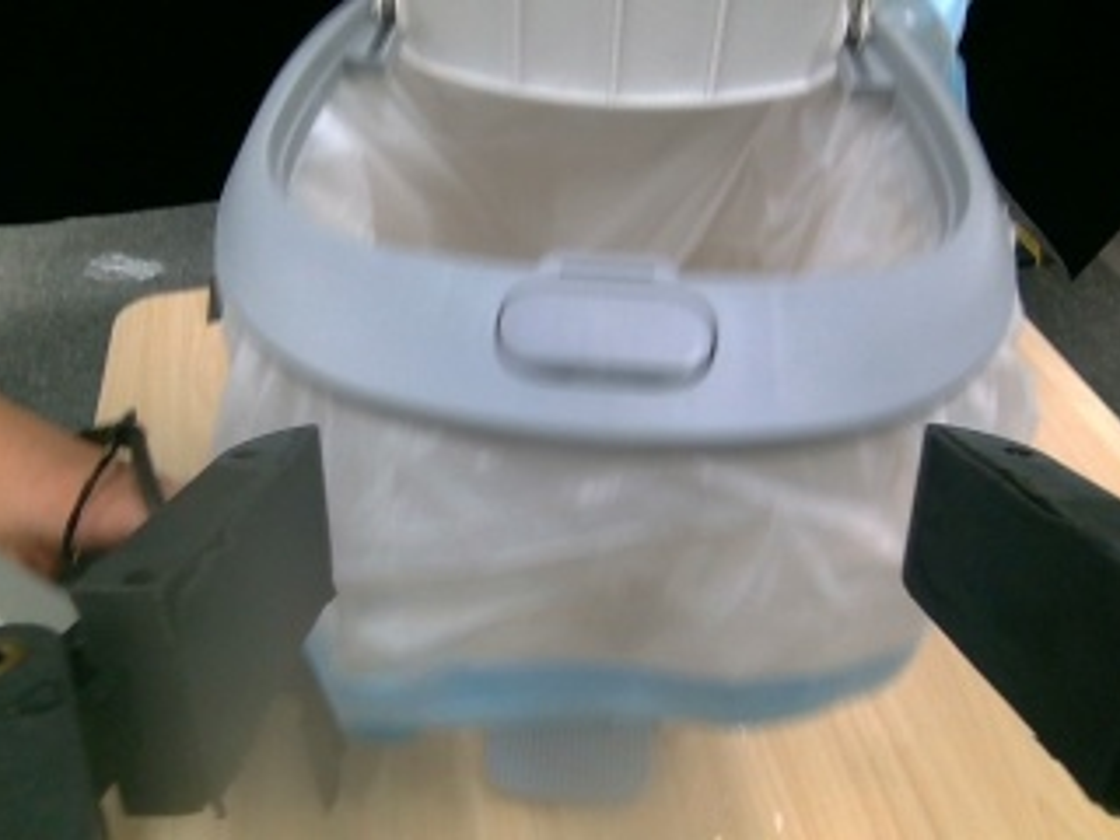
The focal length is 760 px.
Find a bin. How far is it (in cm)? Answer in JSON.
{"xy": [600, 334], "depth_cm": 14.3}
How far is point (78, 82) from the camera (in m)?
1.212
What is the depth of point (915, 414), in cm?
14.0
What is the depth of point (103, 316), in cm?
143.4
